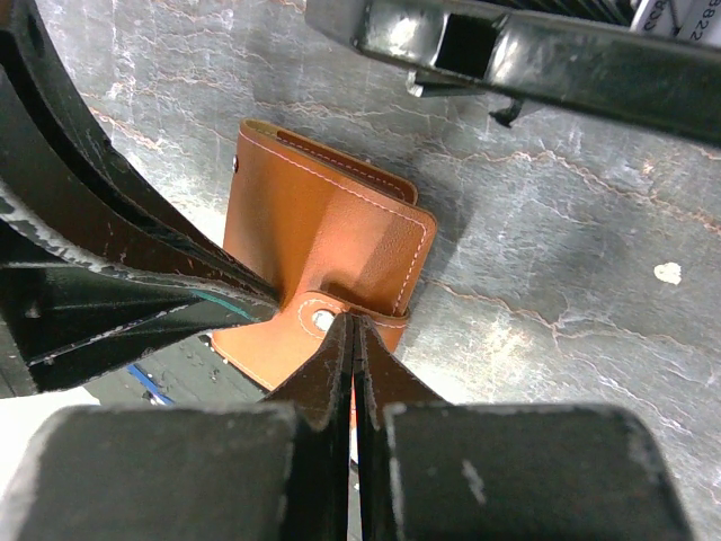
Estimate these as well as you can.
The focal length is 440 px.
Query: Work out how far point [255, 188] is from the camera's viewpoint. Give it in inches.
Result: ~6.4 inches
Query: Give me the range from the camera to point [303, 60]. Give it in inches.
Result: ~6.0 inches
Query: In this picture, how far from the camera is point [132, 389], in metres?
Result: ~0.269 metres
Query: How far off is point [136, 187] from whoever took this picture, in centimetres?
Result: ~12.1 centimetres
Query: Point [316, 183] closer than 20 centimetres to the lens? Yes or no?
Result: yes
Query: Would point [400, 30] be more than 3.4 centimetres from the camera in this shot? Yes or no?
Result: yes
